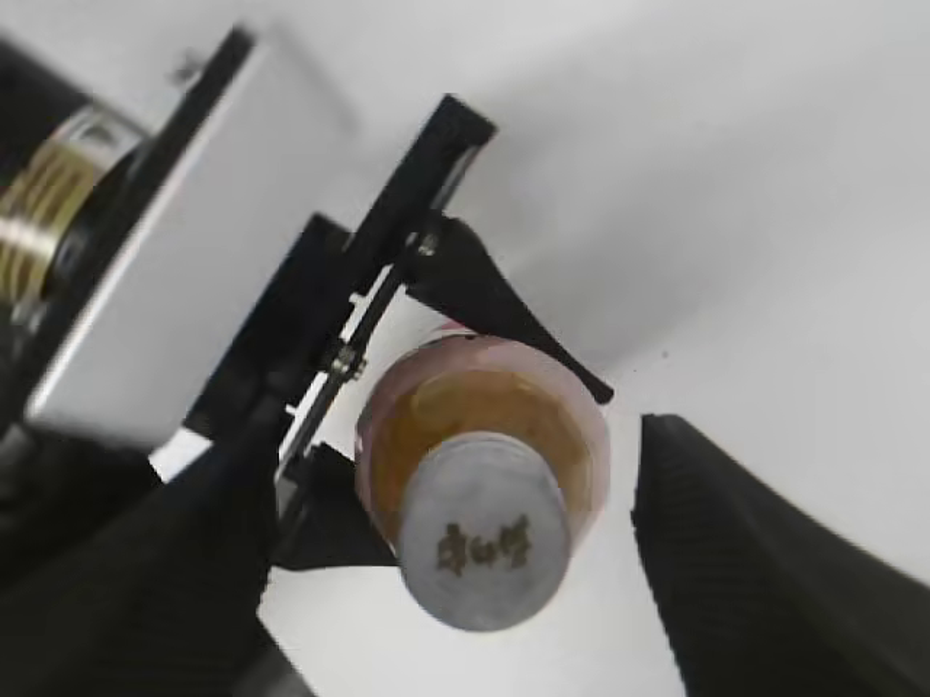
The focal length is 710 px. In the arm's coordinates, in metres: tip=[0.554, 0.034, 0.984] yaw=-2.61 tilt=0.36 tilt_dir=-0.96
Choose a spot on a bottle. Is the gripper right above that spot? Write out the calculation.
Bottle: pixel (483, 449)
Spot straight below the gripper: (461, 471)
Error right in the picture ~ 0.003 m
Error up in the picture ~ 0.004 m
Picture right, in the arm's axes = (cos(yaw), sin(yaw)) = (cos(-2.61), sin(-2.61)) = (-0.862, -0.507)
Picture up, in the arm's axes = (-sin(yaw), cos(yaw)) = (0.507, -0.862)
Move = error right * picture right + error up * picture up = 0.003 * (-0.862, -0.507) + 0.004 * (0.507, -0.862) = (-0.001, -0.005) m
Target = tip + move = (0.554, 0.034) + (-0.001, -0.005) = (0.553, 0.029) m
Distance to move = sqrt((-0.001)**2 + (-0.005)**2) = 0.005 m
Lined up (within 0.02 m)? 0.005 < 0.02, so yes
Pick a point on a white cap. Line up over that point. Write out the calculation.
White cap: pixel (486, 537)
Spot straight below the gripper: (461, 471)
Error right in the picture ~ 0.004 m
Error up in the picture ~ -0.007 m
Picture right, in the arm's axes = (cos(yaw), sin(yaw)) = (cos(-2.61), sin(-2.61)) = (-0.862, -0.507)
Picture up, in the arm's axes = (-sin(yaw), cos(yaw)) = (0.507, -0.862)
Move = error right * picture right + error up * picture up = 0.004 * (-0.862, -0.507) + (-0.007) * (0.507, -0.862) = (-0.007, 0.004) m
Target = tip + move = (0.554, 0.034) + (-0.007, 0.004) = (0.547, 0.038) m
Distance to move = sqrt((-0.007)**2 + 0.004**2) = 0.008 m
Lined up before moving (within 0.02 m)? 0.008 < 0.02, so yes
